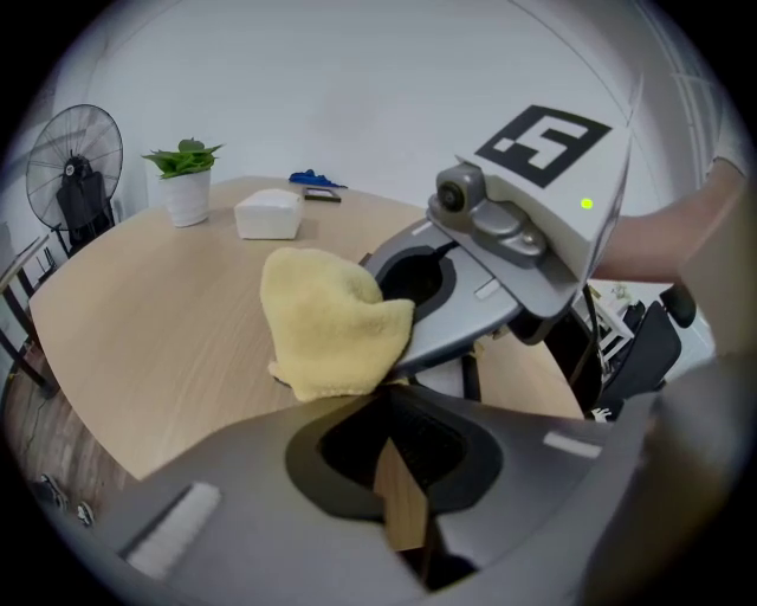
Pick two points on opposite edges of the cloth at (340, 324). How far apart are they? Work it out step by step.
True size ≈ 7.8 cm
Edges: (269, 324), (412, 324)
Size in the image = 412 − 269 = 143 px
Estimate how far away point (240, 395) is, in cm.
9.3
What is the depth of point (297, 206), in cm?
25.6
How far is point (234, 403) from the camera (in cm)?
8.8
